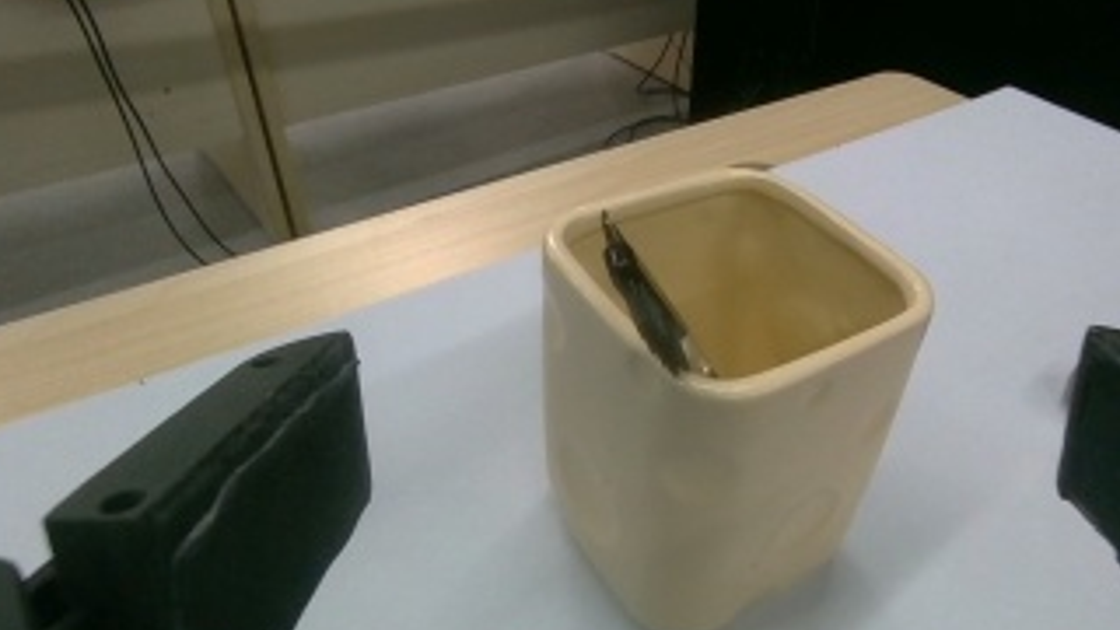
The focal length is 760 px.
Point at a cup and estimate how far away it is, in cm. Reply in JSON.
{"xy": [736, 418], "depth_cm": 15.9}
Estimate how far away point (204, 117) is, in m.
1.245
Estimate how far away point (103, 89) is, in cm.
112.0
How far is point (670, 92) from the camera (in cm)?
203.9
